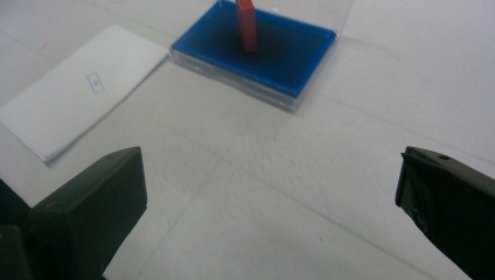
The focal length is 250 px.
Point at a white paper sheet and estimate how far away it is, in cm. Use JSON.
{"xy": [54, 112], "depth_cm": 23.7}
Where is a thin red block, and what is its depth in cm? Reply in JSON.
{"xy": [246, 14], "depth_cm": 19.5}
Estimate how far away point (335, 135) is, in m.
0.197
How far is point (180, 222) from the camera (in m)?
0.175
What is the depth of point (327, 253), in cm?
15.6
